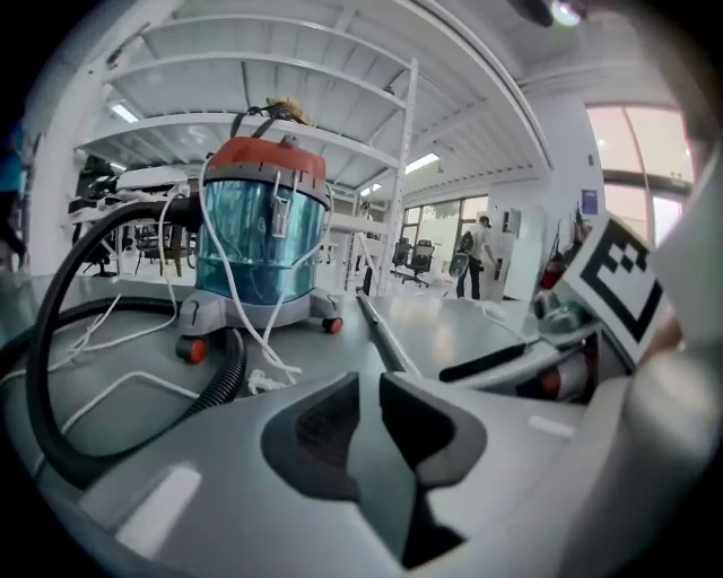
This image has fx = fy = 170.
<question>Depth estimate for the point at 469,243, please.</question>
<answer>262.9cm.</answer>
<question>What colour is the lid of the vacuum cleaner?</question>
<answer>The vacuum cleaner's lid is orange-red.</answer>
<question>Let me know how far beyond the point at 294,168 the point at 520,234 sits along the viewing direction.</question>
<answer>206.9cm.</answer>
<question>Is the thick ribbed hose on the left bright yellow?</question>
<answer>No, it's black.</answer>
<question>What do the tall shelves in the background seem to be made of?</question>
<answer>Painted metal</answer>
